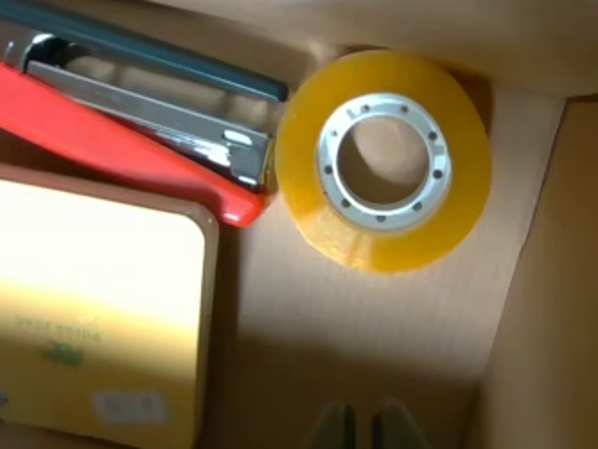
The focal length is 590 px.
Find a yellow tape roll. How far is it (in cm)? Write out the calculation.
Location: (385, 237)
Edge pixels: (334, 64), (432, 260)
Apparent size = √((432 − 334)² + (260 − 64)²) = 219 px
True size ≈ 5.6 cm
Distance = focal length × true size / apparent size = 590 × 5.6 / 219 = 15.1 cm
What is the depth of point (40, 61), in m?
0.150
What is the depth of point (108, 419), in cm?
17.0
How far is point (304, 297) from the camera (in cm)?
17.5
